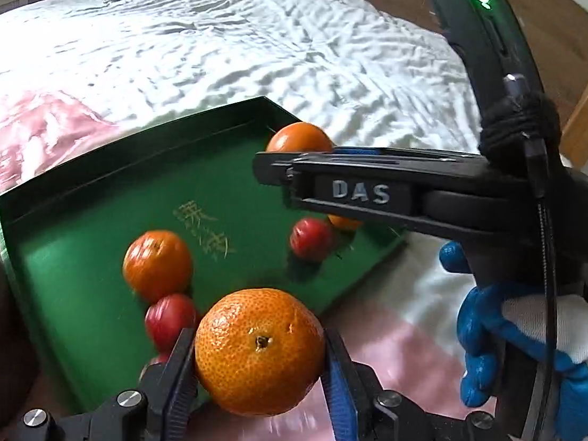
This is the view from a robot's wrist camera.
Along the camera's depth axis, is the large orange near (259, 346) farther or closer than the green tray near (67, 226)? closer
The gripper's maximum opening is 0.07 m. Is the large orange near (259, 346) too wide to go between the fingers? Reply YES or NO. NO
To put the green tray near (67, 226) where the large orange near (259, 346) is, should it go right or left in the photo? right
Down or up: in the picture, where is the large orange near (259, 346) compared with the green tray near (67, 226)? down
